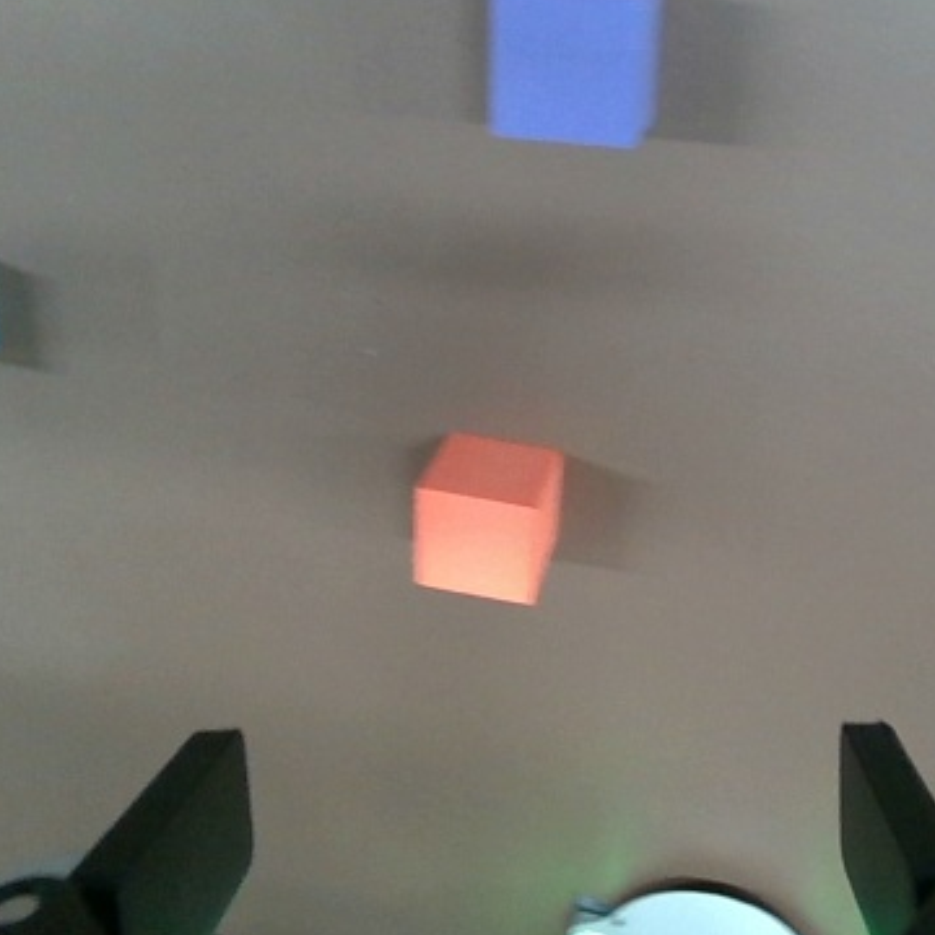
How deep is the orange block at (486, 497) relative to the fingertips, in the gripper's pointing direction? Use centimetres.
~33.9cm

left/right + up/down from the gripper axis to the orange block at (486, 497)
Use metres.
left by 0.049m; down by 0.039m

